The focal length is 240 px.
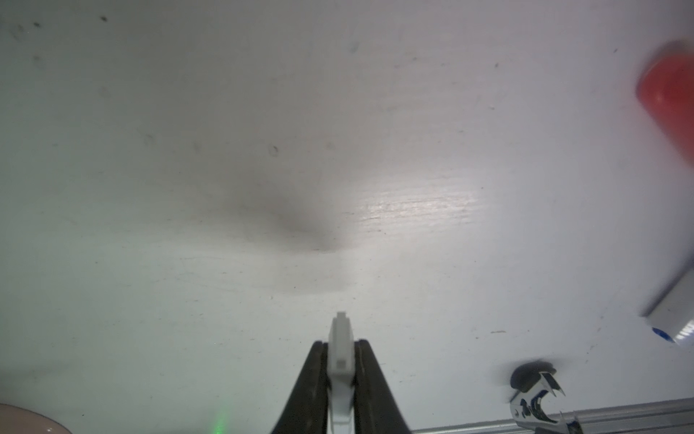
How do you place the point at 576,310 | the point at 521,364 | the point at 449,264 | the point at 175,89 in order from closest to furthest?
1. the point at 175,89
2. the point at 449,264
3. the point at 576,310
4. the point at 521,364

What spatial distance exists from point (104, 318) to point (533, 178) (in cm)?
23.4

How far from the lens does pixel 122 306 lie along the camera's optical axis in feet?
0.439

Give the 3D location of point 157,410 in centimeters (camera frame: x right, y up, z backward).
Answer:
(-14.3, -13.9, -18.4)

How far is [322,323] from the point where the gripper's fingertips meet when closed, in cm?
5.5

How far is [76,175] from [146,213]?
0.090 feet

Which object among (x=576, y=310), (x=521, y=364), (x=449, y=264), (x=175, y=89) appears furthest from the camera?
(x=521, y=364)

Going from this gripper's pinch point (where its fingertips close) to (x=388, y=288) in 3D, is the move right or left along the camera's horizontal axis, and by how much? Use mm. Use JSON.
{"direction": "right", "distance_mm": 24}

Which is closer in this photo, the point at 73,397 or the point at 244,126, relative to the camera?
the point at 244,126

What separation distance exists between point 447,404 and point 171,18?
0.277 m

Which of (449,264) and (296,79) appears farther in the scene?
(449,264)

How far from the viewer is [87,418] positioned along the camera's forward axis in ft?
0.603

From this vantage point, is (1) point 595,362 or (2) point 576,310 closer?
(2) point 576,310

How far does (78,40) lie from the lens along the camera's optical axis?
80 mm

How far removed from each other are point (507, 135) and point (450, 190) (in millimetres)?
30

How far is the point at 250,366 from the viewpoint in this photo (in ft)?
0.536

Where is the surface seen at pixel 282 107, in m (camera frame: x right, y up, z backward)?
(-0.024, 0.038, -0.092)

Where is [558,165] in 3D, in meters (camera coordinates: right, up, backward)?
(0.094, 0.020, -0.107)

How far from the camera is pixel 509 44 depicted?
0.085m

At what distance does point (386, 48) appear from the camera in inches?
3.31

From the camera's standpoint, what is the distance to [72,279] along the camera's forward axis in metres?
0.124

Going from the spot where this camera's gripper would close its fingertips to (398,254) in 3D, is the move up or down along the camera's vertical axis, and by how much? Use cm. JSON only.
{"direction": "up", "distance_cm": 3.1}

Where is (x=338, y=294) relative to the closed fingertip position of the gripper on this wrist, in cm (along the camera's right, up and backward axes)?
(-0.4, 0.8, -4.2)

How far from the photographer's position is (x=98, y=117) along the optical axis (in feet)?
0.296

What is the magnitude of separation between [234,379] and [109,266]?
10.5cm

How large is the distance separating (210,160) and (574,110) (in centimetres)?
14.7

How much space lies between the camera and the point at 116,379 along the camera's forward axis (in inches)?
6.43
